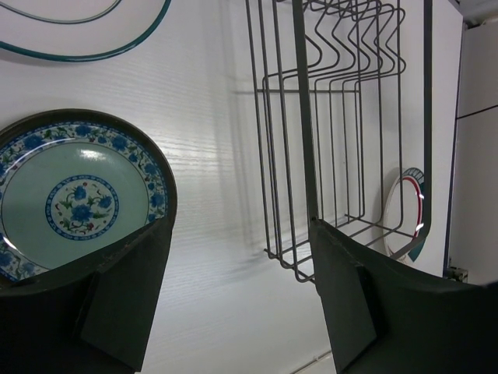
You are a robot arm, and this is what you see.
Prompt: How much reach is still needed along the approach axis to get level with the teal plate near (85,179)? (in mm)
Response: That'd be 82 millimetres.

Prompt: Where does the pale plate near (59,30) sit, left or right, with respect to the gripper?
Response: That's left.

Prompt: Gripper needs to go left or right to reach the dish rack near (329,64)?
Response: The dish rack near (329,64)? right.

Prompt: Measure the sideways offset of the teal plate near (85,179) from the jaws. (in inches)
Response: Approximately 5.0 inches left.

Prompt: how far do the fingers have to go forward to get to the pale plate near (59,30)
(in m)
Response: The pale plate near (59,30) is 0.157 metres ahead.

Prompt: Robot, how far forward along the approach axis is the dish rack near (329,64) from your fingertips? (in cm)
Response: Close to 32.7 centimetres.

